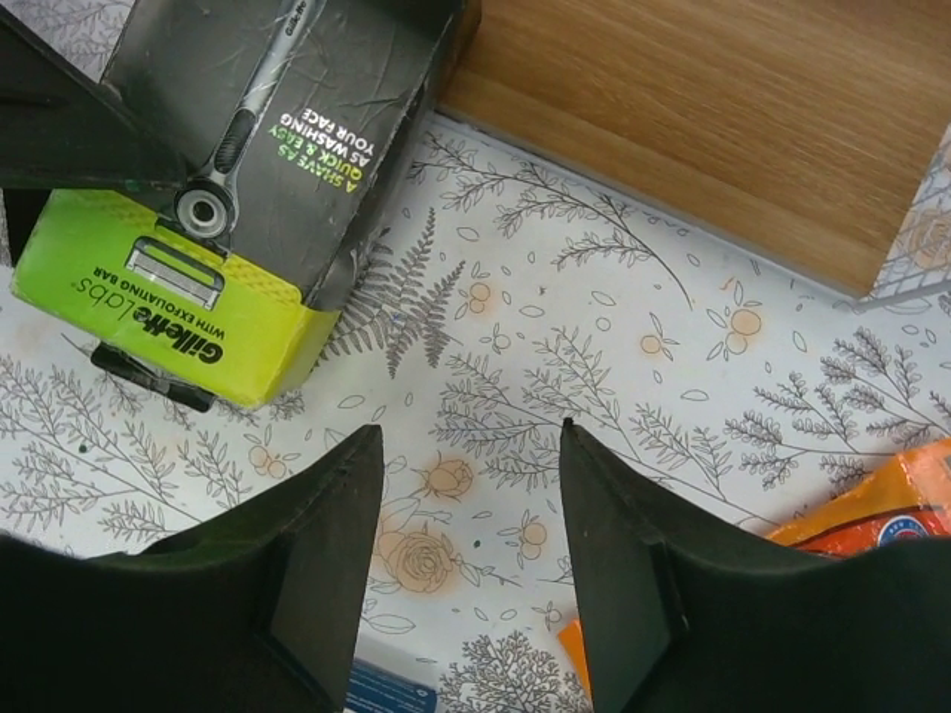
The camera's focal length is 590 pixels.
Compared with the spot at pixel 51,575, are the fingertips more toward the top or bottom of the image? The fingertips are closer to the top edge than the spot at pixel 51,575.
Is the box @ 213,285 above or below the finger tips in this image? The box @ 213,285 appears above the finger tips in the image.
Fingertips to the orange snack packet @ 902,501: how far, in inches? Approximately 7.6 in.
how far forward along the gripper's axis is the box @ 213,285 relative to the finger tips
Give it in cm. I'd say 6.6 cm.
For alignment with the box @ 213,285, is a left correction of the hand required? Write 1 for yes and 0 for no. 1
